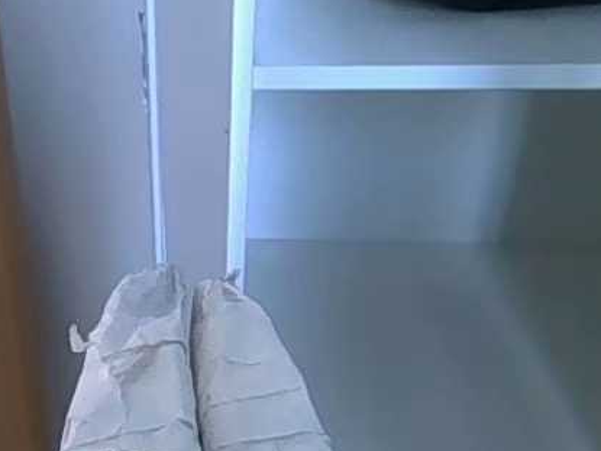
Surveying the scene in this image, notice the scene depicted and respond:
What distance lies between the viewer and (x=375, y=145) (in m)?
1.280

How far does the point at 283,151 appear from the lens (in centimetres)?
127.0

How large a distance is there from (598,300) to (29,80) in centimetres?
92.5

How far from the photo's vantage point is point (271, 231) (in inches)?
52.69

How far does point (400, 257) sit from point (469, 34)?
1.955ft

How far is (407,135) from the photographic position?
1279 mm

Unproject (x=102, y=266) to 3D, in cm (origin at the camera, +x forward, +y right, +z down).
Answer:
(64.1, -13.5, 2.8)

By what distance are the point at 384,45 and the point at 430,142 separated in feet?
1.848

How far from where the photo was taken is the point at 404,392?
1.108 metres

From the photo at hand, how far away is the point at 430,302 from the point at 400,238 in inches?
5.41

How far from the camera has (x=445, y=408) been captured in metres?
1.096

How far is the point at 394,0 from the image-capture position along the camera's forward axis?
31.87 inches

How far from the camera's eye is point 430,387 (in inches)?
44.17

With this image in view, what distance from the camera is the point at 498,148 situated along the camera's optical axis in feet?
4.353

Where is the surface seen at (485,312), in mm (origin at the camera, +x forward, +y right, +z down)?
(1250, 224, 113)

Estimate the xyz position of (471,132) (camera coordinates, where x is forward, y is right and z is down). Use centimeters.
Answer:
(129.4, 20.7, -11.1)

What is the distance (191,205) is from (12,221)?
0.157 metres
